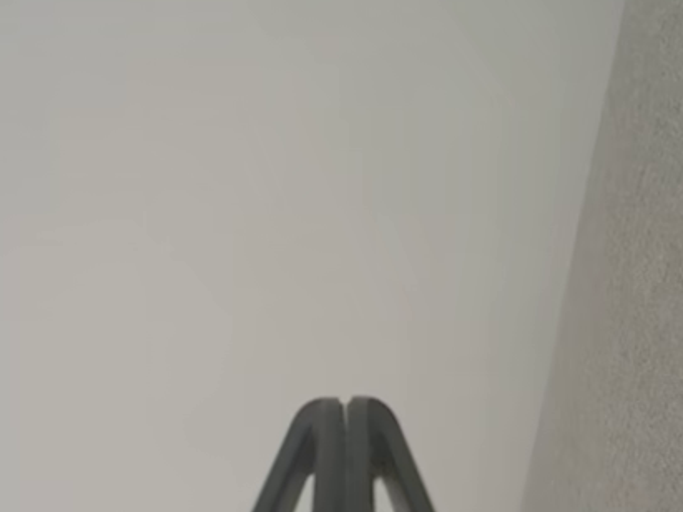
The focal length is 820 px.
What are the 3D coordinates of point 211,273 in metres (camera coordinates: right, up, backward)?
(-0.104, -0.014, -0.665)

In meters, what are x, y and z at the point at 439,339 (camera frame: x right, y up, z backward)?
(0.083, -0.072, -0.701)

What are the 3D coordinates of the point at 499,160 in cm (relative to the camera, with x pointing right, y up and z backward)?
(12.0, 7.2, -62.9)

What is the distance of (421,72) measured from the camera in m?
0.598

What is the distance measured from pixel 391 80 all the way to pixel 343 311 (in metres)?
0.195

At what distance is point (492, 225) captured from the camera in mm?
654

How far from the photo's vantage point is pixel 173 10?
573 mm

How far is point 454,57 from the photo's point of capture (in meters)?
0.594

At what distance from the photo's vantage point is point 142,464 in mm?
746

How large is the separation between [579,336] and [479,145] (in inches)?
10.00

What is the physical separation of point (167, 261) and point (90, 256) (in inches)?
2.36

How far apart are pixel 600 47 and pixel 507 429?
1.139 ft

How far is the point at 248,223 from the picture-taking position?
2.121ft

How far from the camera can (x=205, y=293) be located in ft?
2.204

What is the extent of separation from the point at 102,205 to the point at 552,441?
1.251 ft

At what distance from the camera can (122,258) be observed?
0.654m

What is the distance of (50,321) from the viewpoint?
677 mm

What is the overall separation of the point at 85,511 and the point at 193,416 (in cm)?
15.2
